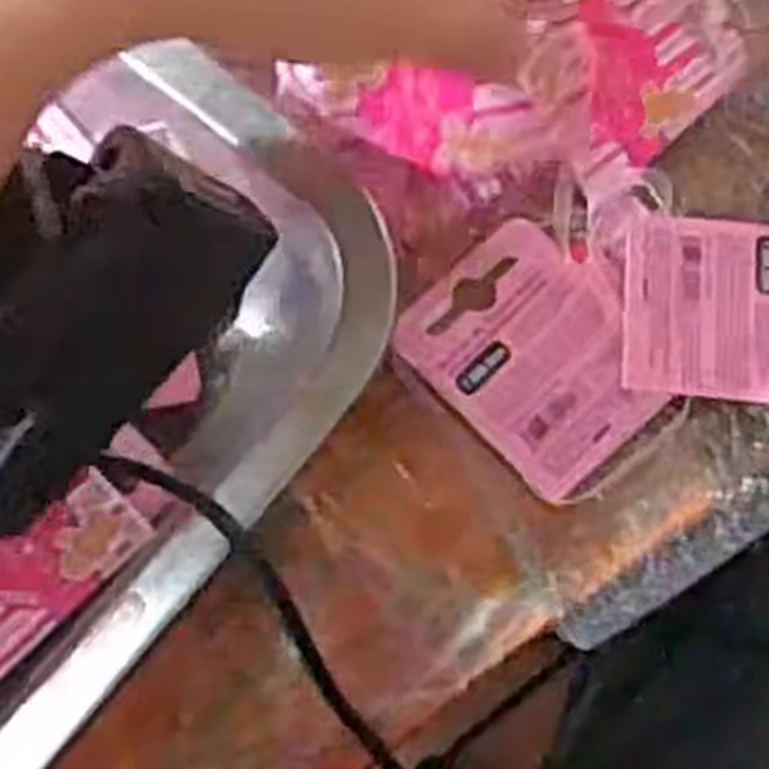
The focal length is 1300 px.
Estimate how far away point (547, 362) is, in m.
0.31
